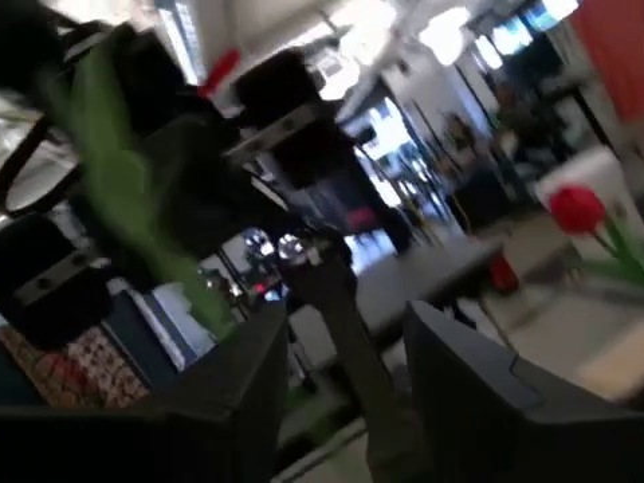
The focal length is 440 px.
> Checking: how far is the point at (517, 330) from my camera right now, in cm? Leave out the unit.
252.7
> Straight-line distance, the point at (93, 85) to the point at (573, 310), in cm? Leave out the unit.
267.5
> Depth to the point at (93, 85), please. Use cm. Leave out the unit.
19.7
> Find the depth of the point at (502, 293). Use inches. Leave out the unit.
120.8
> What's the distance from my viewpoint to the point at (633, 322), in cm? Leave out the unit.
202.4
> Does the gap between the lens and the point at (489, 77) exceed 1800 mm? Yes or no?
yes
